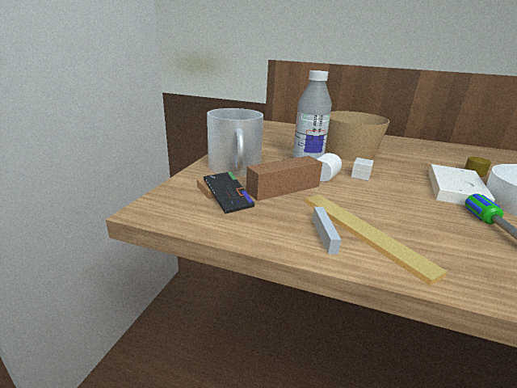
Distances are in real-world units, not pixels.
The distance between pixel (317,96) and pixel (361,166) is 5.3 in.
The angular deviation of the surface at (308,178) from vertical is 0°.
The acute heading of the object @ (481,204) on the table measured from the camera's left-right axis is 88°.
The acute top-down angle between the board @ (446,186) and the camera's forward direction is 21°.
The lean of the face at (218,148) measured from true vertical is 0°.
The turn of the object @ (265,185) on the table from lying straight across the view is 31°.
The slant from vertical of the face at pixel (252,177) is 0°.
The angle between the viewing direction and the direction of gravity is 64°.
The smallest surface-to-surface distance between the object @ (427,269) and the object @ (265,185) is 1.2 in.
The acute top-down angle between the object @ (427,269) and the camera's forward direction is 33°.
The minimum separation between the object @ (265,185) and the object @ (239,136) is 0.9 in.
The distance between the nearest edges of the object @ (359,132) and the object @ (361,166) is 2.2 in.
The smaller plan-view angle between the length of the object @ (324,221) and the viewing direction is 6°.
